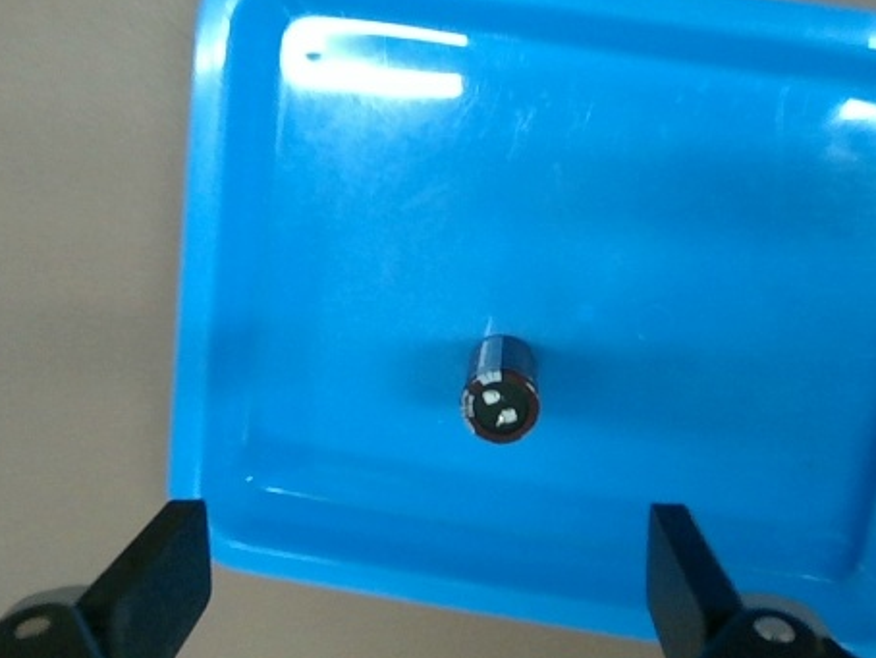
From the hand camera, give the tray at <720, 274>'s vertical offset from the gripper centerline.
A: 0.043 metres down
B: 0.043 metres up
B
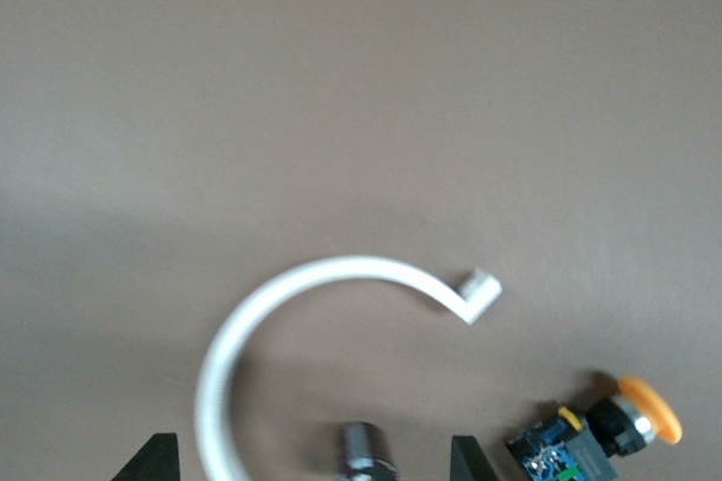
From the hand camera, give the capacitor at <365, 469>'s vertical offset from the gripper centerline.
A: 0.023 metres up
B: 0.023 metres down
B
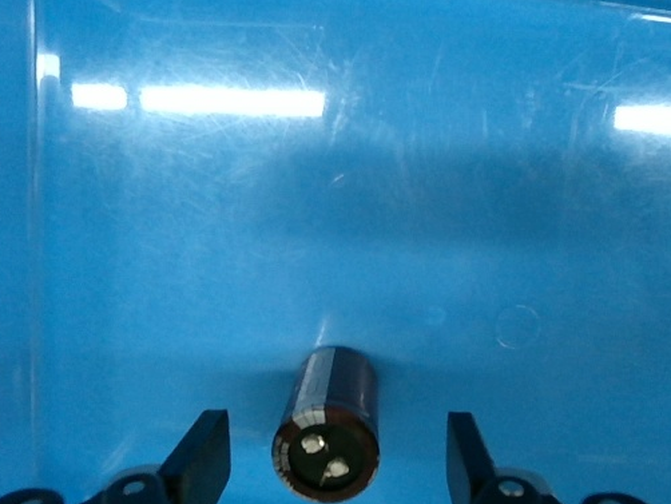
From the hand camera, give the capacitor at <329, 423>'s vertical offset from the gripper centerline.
0.020 metres up
